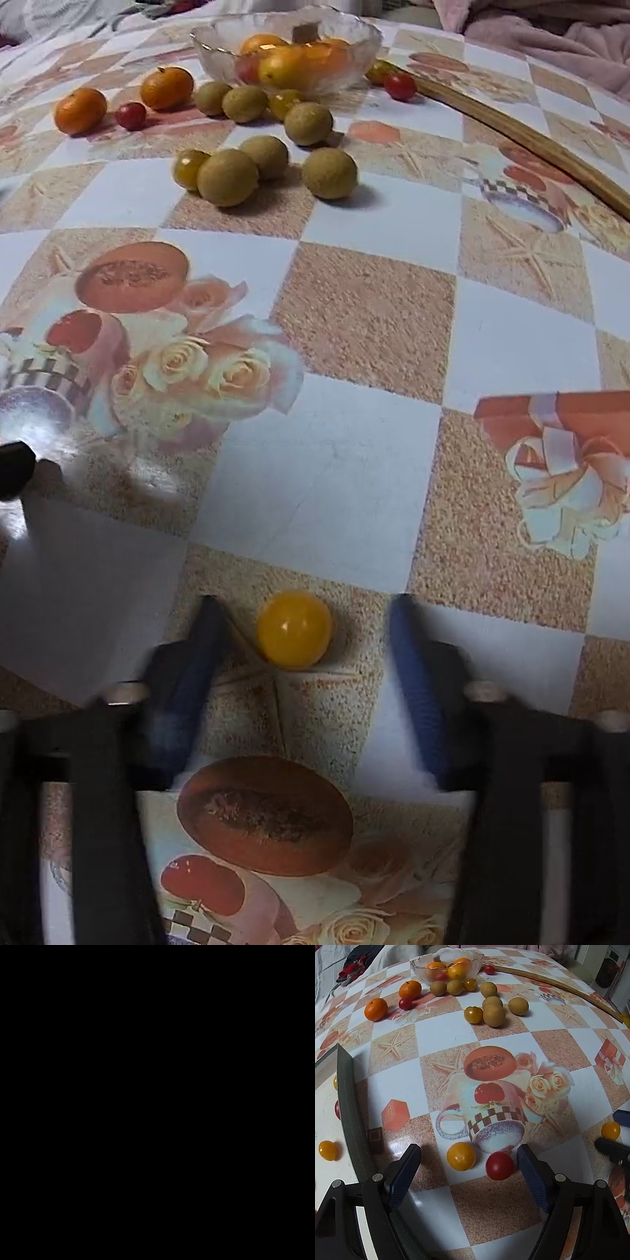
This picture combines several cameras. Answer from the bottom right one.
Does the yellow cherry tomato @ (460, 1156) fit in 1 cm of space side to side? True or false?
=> False
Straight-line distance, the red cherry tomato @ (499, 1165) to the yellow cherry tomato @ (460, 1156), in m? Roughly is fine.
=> 0.03 m
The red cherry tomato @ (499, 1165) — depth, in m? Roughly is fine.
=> 0.10 m
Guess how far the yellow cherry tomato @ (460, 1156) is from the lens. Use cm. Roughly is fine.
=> 10 cm
